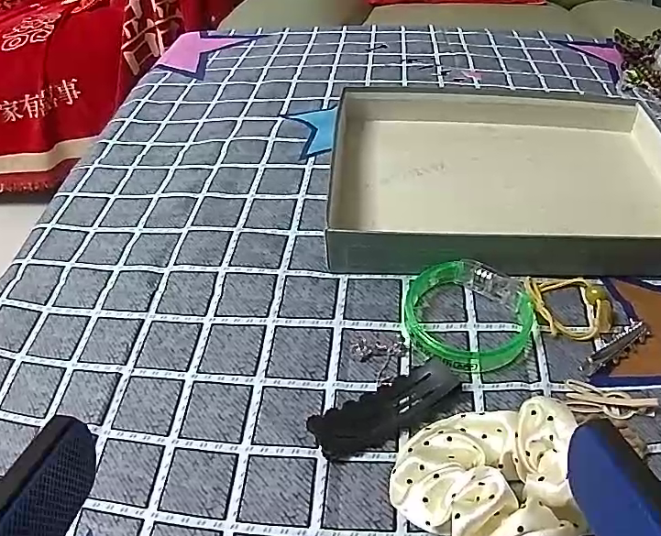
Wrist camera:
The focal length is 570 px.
The camera is separated from the empty cream-lined tray at pixel (515, 250) by 0.337 metres.
Weighing the spot at (75, 289) against the silver clip at pixel (619, 347) for camera distance, the nearer is the silver clip at pixel (619, 347).
By my estimate, the spot at (497, 215) is 0.395 metres from the camera.
As the crow flies, the black hair clip at pixel (386, 411) to the empty cream-lined tray at pixel (515, 250) is 0.133 metres.
Weighing the black hair clip at pixel (386, 411) against the cream dotted scrunchie at pixel (482, 488) for camera distance, the nearer is the cream dotted scrunchie.
From where the picture was taken, the spot at (473, 322) is about 0.327 metres away.
Of the spot at (91, 344) and the spot at (264, 206), the shallower in depth is the spot at (91, 344).
